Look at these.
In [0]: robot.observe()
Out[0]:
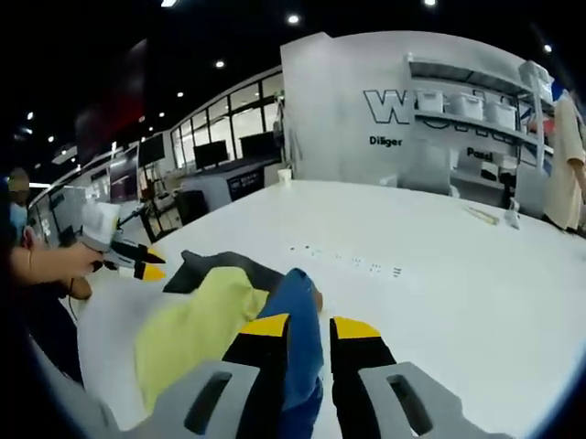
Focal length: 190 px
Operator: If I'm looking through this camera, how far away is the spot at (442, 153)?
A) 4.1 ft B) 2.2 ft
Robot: A) 4.1 ft
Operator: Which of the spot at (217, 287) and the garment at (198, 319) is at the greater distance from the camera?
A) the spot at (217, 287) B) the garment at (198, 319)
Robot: A) the spot at (217, 287)
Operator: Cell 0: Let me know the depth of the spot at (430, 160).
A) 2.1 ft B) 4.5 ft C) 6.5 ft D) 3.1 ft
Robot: B) 4.5 ft
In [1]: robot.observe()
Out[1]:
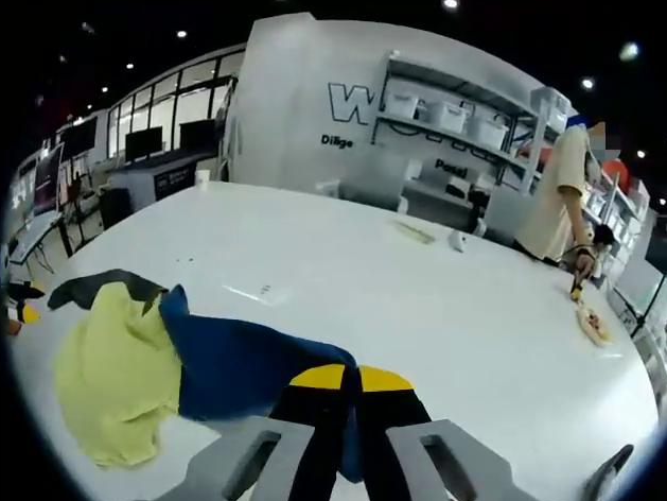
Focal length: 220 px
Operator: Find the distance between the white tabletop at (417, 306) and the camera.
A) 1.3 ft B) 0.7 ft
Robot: A) 1.3 ft
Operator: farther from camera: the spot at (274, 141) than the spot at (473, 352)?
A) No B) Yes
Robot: B) Yes
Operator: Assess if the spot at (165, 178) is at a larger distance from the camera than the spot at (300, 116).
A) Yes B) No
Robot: B) No
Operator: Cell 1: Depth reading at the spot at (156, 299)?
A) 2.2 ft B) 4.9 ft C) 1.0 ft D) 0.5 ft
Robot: C) 1.0 ft
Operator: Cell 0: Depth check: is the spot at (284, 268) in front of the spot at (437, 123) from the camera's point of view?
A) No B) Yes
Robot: B) Yes
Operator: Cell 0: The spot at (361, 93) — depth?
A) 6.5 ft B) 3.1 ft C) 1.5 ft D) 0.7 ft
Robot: A) 6.5 ft
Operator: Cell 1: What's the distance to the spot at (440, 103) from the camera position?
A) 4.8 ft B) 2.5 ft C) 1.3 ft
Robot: A) 4.8 ft
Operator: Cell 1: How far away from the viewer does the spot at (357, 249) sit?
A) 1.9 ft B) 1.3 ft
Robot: A) 1.9 ft
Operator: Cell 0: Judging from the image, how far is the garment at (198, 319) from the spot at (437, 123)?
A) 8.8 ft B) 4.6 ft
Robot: A) 8.8 ft
